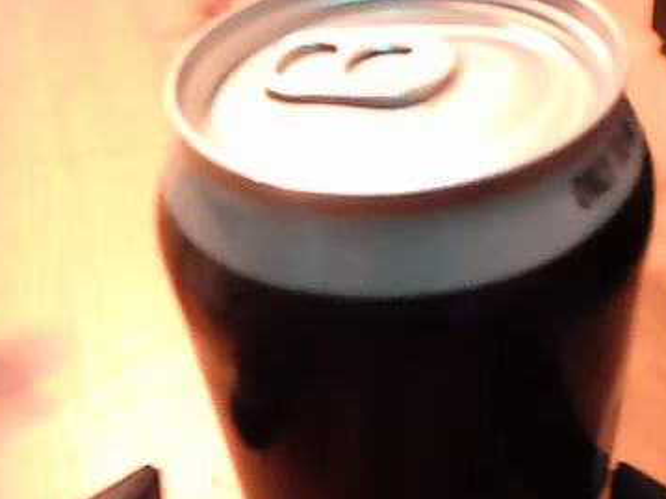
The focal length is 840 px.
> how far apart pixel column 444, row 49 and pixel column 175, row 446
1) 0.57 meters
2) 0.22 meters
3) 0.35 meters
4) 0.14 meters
4) 0.14 meters
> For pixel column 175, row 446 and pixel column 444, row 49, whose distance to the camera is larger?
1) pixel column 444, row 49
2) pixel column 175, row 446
2) pixel column 175, row 446
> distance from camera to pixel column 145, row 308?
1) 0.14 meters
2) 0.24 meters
2) 0.24 meters
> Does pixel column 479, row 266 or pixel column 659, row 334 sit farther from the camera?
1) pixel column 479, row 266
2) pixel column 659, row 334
2) pixel column 659, row 334
